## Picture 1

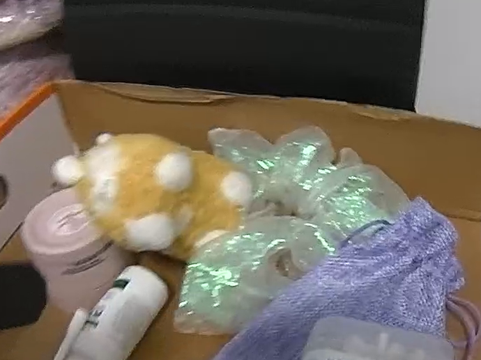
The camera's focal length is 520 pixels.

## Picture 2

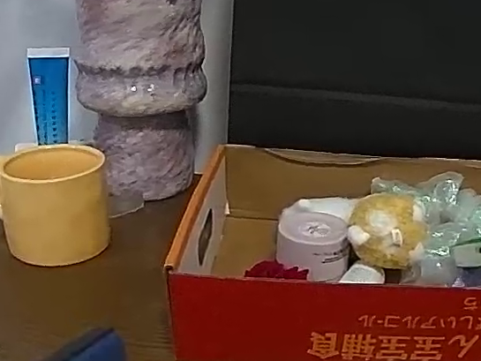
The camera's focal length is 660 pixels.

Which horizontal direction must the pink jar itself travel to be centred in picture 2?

Left.

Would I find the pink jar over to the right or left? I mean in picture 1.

Left.

